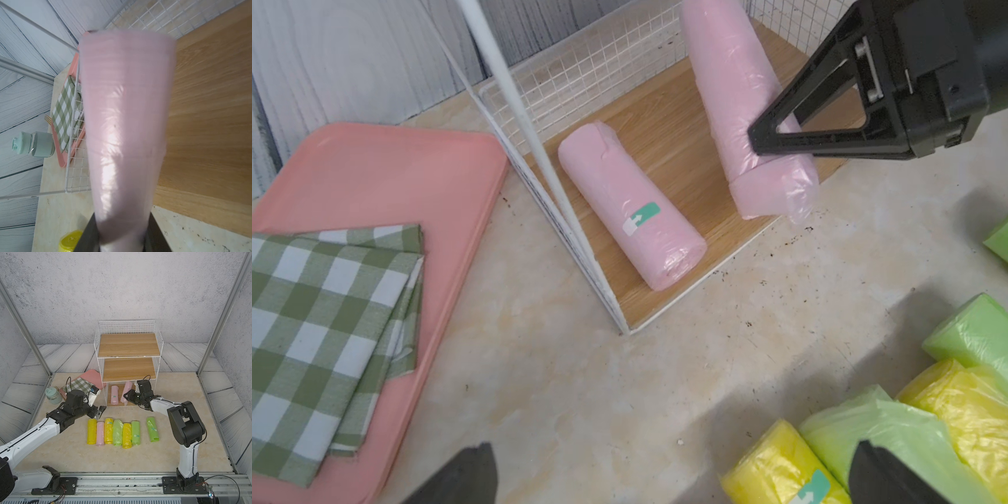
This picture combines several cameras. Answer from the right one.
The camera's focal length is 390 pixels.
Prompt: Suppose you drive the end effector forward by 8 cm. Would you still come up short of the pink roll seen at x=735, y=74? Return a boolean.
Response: true

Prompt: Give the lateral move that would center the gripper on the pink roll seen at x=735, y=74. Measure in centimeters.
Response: right by 4.4 cm

